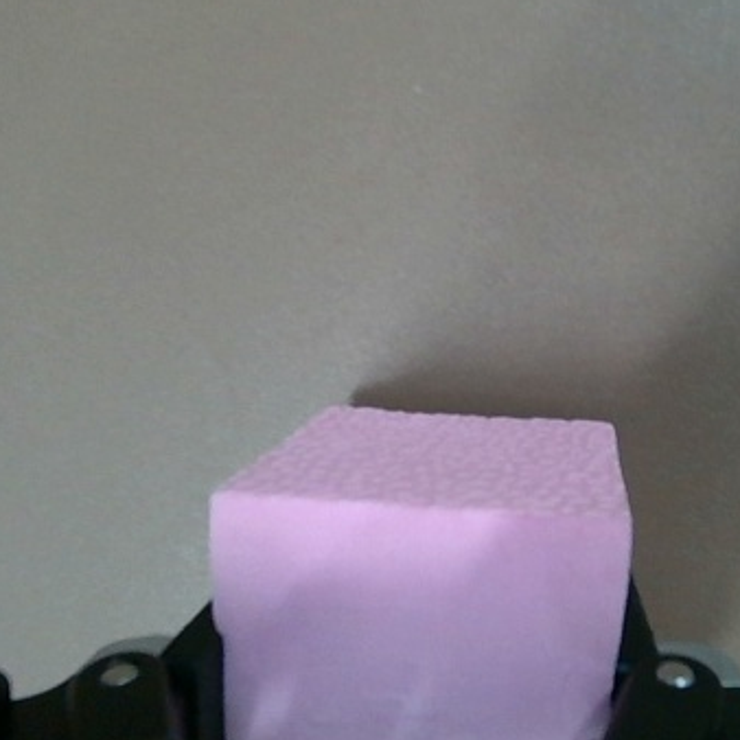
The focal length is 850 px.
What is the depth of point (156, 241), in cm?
19.3
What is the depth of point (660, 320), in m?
0.175
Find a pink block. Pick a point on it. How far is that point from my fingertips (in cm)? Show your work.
Where the fingertips would meet: pixel (435, 619), depth ≈ 16.4 cm
Pink block: pixel (421, 572), depth ≈ 11.3 cm
Forward = object depth − fingertip depth = 11.3 − 16.4 = -5.1 cm
Right of the fingertips ≈ 0.1 cm
Down from the fingertips ≈ -2.6 cm
Straight-line distance = √(forward² + right² + down²) = √((-5.1)² + 0.1² + (-2.6)²) = 5.7 cm
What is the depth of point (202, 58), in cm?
18.9
